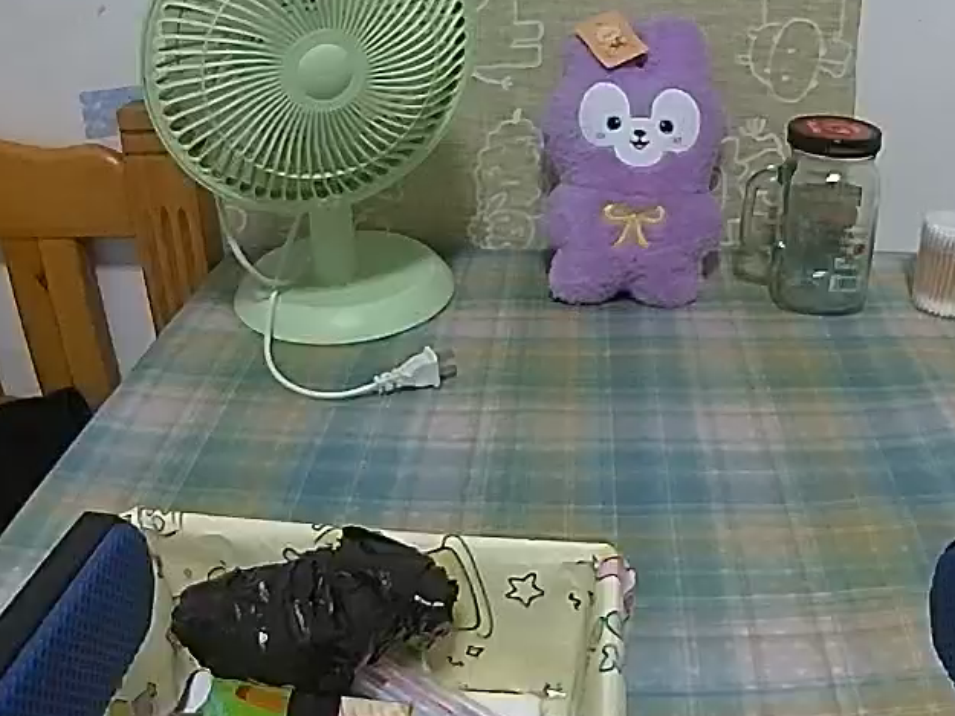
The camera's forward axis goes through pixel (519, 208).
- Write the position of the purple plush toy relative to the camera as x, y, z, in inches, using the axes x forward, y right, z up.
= [27.1, 2.8, 3.3]
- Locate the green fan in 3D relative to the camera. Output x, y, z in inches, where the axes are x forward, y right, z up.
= [21.5, -5.4, 5.5]
